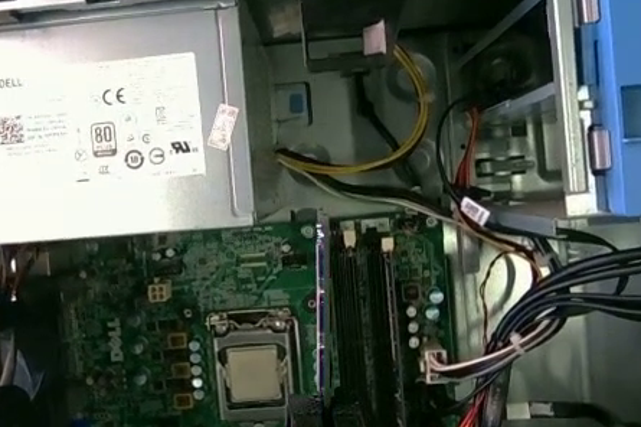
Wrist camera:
Operator: For a grab at the centre of this view, which way should the robot correct to get the motherboard @ (189, 328), left or right?
Robot: left
Operator: If the motherboard @ (189, 328) gets towed away from the middle of the image, which side goes last, left or right?
Robot: right
